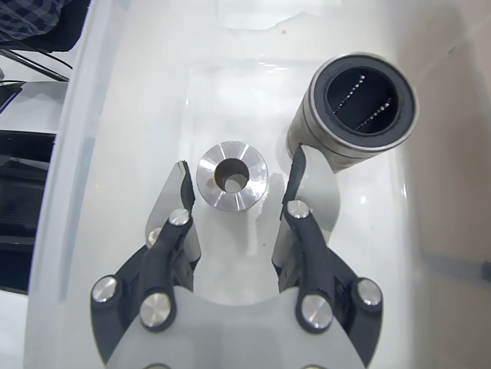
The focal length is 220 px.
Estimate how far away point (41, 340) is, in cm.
6.1
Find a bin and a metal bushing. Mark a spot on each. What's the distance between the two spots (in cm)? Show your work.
Bin: pixel (459, 166), depth: about 11.2 cm
Metal bushing: pixel (254, 179), depth: about 11.1 cm
Gap across the image: about 11.7 cm
Depth gap = 11.2 - 11.1 = 0.1 cm
Distance = sqrt(gap across the image^2 + depth gap^2) = sqrt(11.7^2 + 0.1^2) = 11.7 cm
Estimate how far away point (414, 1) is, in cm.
12.0
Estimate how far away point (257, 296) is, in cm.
14.4
